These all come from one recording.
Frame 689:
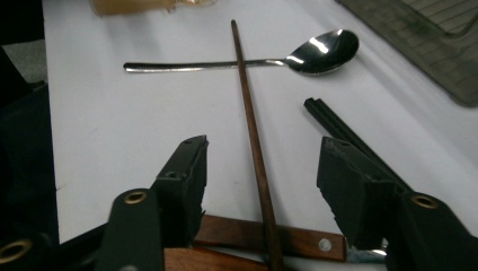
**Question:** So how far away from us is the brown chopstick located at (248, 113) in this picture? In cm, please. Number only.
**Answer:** 17.1

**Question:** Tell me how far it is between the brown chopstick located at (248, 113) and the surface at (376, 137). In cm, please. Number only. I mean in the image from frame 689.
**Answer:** 8.4

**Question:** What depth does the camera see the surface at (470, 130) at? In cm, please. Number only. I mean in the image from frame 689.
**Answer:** 15.1

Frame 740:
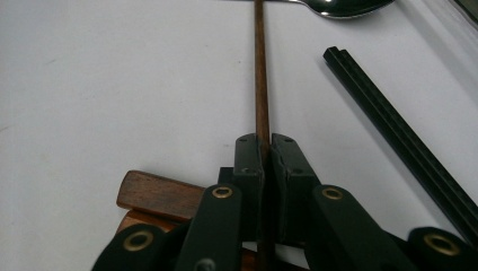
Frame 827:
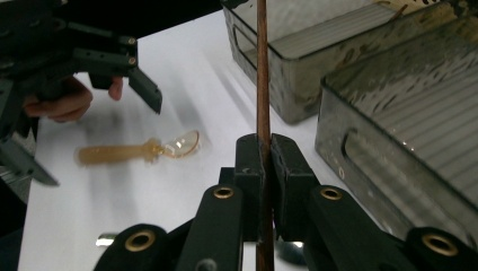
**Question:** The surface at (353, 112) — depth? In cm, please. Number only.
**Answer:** 14.8

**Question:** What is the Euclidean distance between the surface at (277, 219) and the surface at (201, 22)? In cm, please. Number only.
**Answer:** 41.4

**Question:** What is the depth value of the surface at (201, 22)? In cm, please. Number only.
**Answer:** 42.0

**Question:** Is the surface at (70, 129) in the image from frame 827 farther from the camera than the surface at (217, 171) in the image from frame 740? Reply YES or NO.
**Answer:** YES

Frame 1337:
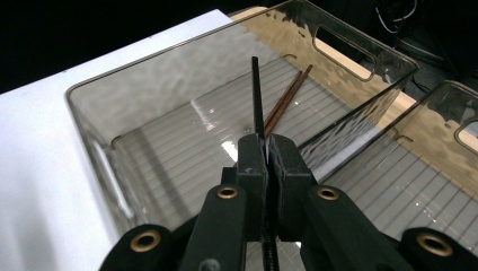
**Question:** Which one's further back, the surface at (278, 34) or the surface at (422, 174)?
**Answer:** surface at (278, 34)

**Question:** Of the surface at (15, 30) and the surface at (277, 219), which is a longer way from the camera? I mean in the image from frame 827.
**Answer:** surface at (15, 30)

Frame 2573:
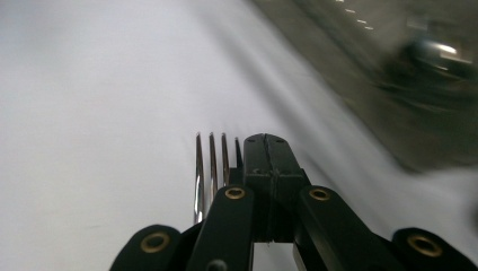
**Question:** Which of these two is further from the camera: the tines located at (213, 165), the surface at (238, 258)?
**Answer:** tines located at (213, 165)

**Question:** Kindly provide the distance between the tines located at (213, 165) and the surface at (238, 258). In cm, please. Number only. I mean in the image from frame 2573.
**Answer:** 7.1

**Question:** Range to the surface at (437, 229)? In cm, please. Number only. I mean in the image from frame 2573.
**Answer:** 10.3

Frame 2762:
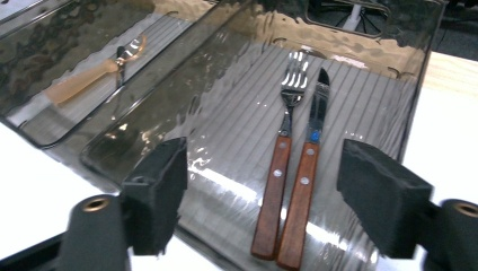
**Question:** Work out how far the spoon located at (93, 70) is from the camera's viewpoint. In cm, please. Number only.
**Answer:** 30.0

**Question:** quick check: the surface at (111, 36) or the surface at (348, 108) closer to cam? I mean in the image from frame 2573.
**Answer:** surface at (348, 108)

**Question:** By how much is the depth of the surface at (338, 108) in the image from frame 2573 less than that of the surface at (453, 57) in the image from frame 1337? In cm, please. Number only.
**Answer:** 109.5

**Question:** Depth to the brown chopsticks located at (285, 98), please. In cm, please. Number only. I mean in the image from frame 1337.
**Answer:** 28.6

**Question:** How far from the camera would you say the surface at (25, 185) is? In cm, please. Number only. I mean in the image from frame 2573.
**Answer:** 12.2

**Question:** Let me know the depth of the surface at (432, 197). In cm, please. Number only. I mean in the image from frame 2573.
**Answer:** 10.6

